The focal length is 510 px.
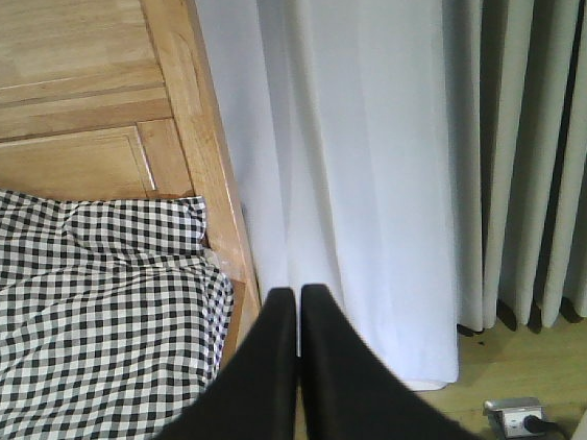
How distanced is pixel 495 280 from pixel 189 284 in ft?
2.56

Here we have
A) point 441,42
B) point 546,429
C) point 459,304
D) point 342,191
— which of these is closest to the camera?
point 441,42

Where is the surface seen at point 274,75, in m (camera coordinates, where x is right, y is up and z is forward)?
(-0.034, 0.265, 0.935)

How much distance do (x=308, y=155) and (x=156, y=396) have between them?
0.49 m

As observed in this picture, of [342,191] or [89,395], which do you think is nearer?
[89,395]

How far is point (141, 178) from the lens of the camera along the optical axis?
35.65 inches

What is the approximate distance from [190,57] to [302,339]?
75.2 cm

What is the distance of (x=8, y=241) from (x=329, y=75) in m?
0.58

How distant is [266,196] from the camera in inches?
40.13

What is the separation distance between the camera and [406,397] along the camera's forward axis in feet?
0.24

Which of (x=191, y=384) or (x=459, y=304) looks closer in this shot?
(x=191, y=384)

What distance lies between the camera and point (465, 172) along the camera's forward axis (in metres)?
1.08

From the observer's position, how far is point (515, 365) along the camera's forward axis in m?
1.26

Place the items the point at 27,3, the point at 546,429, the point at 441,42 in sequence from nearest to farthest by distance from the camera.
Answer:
the point at 27,3
the point at 441,42
the point at 546,429

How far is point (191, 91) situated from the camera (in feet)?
2.65

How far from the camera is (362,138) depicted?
94.7 cm

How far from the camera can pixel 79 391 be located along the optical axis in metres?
0.68

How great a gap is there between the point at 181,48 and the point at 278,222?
15.76 inches

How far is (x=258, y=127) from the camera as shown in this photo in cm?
97.5

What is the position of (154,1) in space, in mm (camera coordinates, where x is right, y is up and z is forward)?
(-202, 319, 744)

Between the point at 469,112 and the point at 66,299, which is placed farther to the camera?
the point at 469,112

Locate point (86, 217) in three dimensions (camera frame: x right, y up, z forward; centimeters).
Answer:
(-35.5, 0.5, 89.0)

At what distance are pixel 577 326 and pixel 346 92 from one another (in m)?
0.91
